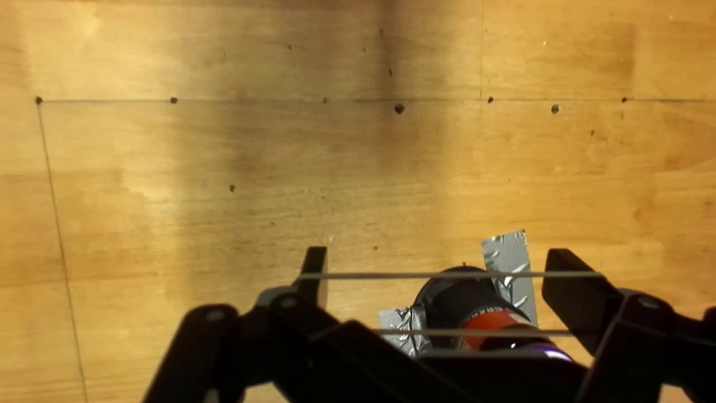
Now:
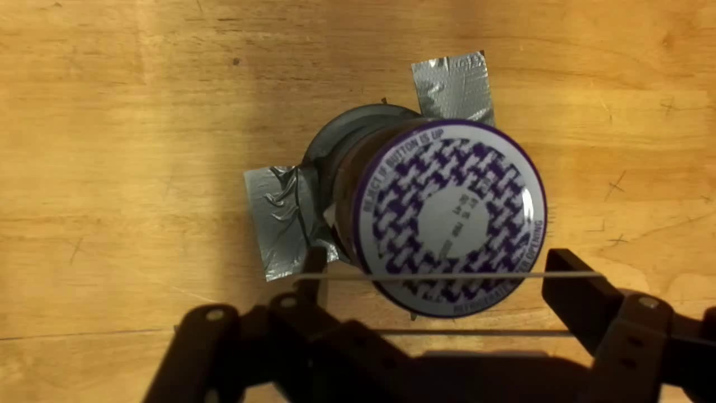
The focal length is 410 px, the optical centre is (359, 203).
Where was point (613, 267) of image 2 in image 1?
hidden
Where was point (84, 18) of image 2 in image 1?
[288, 229]
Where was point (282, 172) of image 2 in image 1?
[402, 311]
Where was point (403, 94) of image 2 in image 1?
[475, 259]
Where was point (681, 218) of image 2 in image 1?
hidden
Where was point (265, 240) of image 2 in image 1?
hidden
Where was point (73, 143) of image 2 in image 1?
hidden
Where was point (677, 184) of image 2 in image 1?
hidden
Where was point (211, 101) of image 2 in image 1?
[360, 271]
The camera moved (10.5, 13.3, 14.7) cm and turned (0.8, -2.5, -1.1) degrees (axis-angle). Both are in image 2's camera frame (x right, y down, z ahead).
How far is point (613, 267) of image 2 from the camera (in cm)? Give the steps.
Same point in image 1: hidden, so can't triangulate
Estimated depth ≈ 29.3 cm
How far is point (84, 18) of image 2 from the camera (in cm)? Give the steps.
Same point in image 1: (288, 229)
Lens distortion: small
With the camera's turn undone = (288, 229) rotated by (-0.8, 2.5, 1.1) degrees = (306, 233)
Disparity in x = 306 - 84 = 222 px
Pixels from centre = 306 - 359 = -53 px
Depth = (focal length · move right - pixels from centre · move ahead) / disparity = (410 · 10.5 - (-53) · 14.7) / 222 = (4305 - (-779.1)) / 222 = 5084.1 / 222 = 22.9 cm
